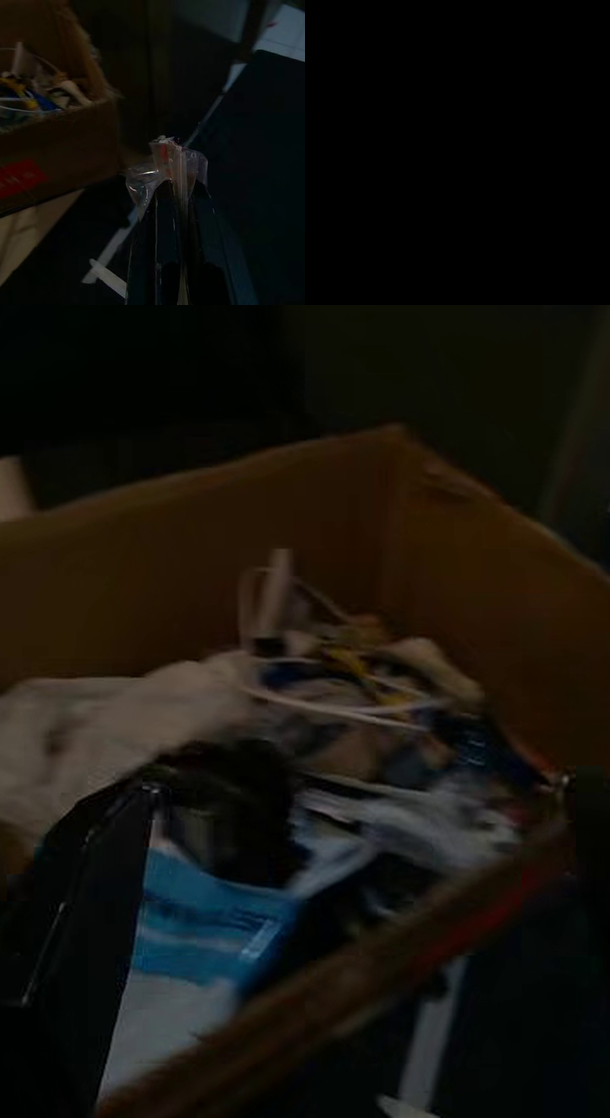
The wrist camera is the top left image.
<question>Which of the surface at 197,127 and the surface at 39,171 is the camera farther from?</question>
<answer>The surface at 197,127.</answer>
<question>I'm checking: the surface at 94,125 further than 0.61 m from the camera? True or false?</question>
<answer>False.</answer>
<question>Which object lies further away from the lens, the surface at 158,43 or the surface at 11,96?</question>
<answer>The surface at 158,43.</answer>
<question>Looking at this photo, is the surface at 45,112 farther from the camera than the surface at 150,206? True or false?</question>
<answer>True.</answer>
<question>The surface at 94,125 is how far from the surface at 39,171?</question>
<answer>Approximately 0.099 m.</answer>
